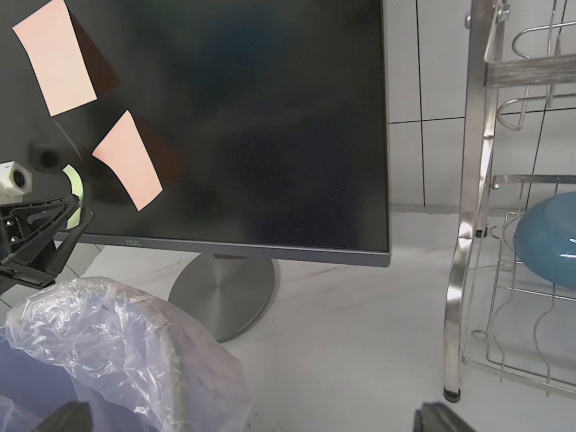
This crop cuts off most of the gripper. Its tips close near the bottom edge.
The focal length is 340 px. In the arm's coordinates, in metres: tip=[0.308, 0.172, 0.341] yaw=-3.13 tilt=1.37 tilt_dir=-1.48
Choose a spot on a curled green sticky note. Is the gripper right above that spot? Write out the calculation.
Curled green sticky note: at (75, 181)
Going straight down, the gripper lands: below the picture
Offset right in the picture ≈ -0.238 m
Offset up in the picture ≈ 0.294 m
Picture right, in the arm's axes = (cos(yaw), sin(yaw)) = (cos(-3.13), sin(-3.13)) = (-1.000, -0.012)
Picture up, in the arm's axes = (-sin(yaw), cos(yaw)) = (0.012, -1.000)
Move = offset right * picture right + offset up * picture up = -0.238 * (-1.000, -0.012) + 0.294 * (0.012, -1.000) = (0.242, -0.291) m
Target = tip + move = (0.308, 0.172) + (0.242, -0.291) = (0.550, -0.119) m
Length of the move = sqrt(0.242^2 + (-0.291)^2) = 0.378 m
Lined up (within 0.02 m)? 0.378 >= 0.02, so no
